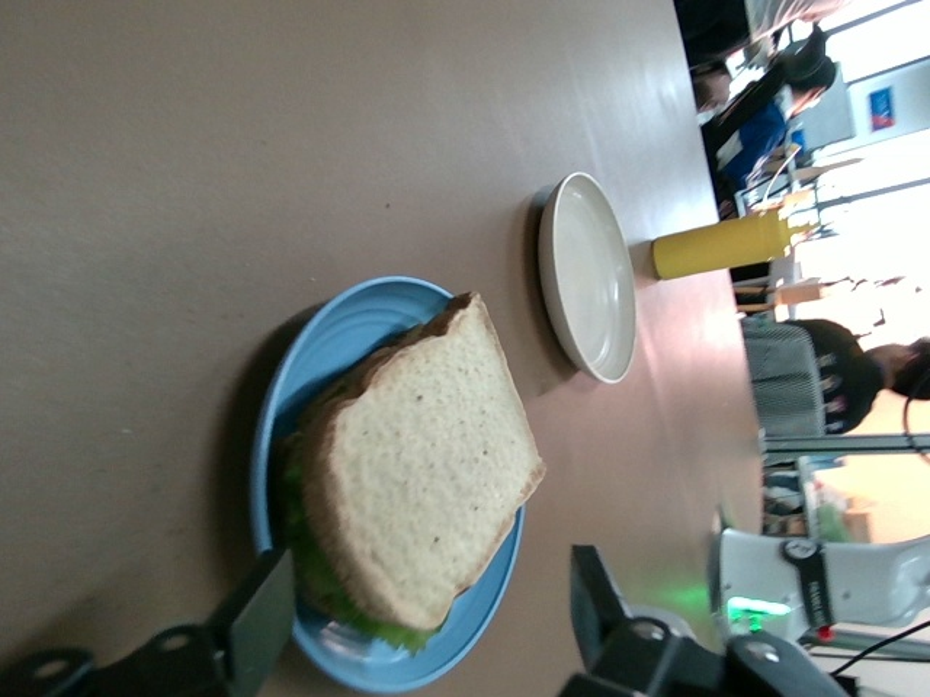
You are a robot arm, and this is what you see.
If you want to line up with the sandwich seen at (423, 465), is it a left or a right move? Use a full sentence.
With respect to the fingers, the sandwich seen at (423, 465) is located on the left.
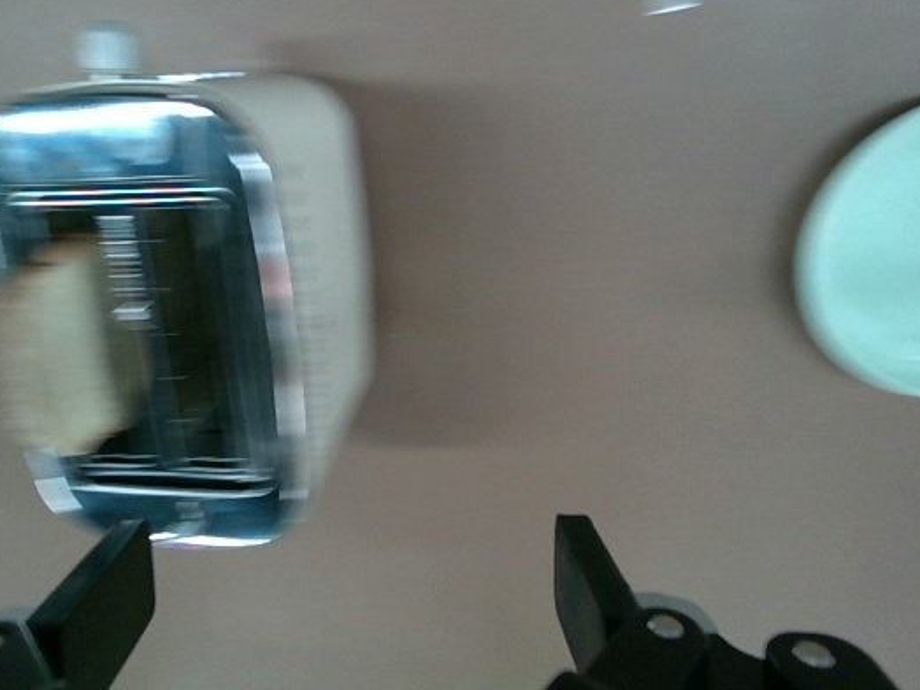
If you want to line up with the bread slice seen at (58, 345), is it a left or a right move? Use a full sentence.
With respect to the fingers, the bread slice seen at (58, 345) is located on the left.
